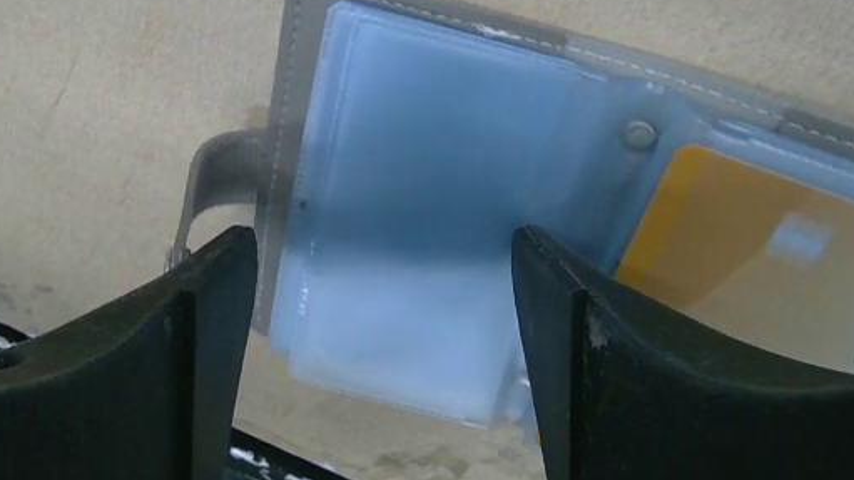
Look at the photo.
Q1. Is the perpendicular distance from the card holder seen at x=435, y=129 to the gripper's pointing axis greater than 1 cm? Write 1 for yes and 0 for no.
A1. 1

Q2. If we want the gripper farther from the gold credit card seen at x=796, y=270, do we nudge it right or left?
A2. left

Q3. Taking the card holder seen at x=435, y=129 as the starting point, is the gold credit card seen at x=796, y=270 up or down in the frame?
A3. down

